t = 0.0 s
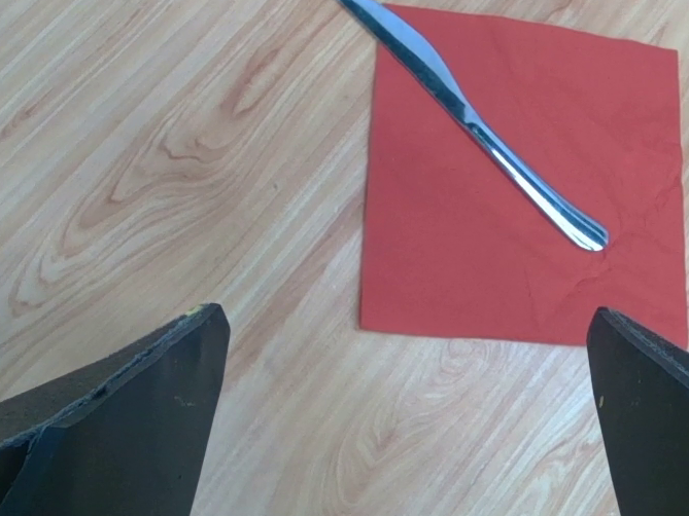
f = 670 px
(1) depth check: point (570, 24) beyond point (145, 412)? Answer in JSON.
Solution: {"result": true}
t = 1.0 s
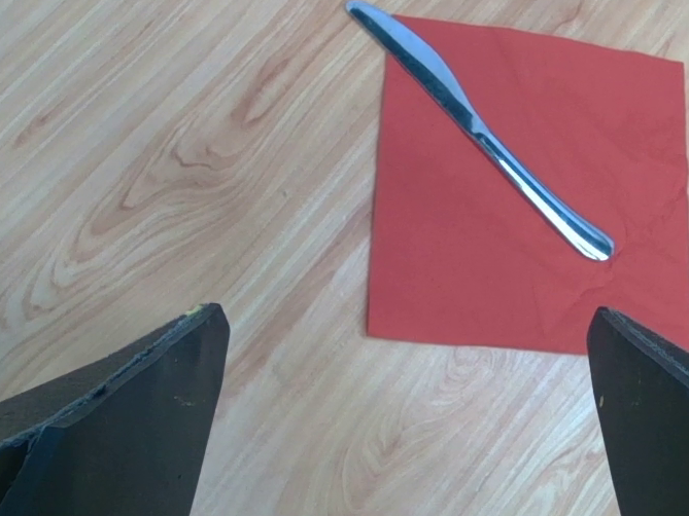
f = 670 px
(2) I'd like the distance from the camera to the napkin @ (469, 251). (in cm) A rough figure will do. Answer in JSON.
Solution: {"result_cm": 40}
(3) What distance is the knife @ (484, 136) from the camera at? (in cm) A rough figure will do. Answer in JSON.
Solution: {"result_cm": 41}
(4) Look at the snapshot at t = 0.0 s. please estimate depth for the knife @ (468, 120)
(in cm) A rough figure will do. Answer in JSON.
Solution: {"result_cm": 40}
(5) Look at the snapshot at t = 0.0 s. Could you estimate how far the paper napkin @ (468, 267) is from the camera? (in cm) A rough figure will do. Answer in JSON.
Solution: {"result_cm": 39}
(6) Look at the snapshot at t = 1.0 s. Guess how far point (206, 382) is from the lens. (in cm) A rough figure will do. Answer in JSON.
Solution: {"result_cm": 14}
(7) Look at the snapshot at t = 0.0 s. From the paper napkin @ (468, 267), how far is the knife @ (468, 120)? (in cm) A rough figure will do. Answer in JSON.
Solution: {"result_cm": 9}
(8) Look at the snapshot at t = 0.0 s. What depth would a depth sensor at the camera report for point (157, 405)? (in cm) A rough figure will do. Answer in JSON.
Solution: {"result_cm": 11}
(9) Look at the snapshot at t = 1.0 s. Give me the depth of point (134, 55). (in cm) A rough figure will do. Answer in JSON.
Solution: {"result_cm": 40}
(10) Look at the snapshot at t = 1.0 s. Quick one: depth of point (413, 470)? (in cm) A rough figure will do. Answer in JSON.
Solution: {"result_cm": 38}
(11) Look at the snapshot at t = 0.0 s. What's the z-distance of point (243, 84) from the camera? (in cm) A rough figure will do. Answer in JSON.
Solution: {"result_cm": 40}
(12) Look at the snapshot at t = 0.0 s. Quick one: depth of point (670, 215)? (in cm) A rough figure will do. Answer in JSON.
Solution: {"result_cm": 40}
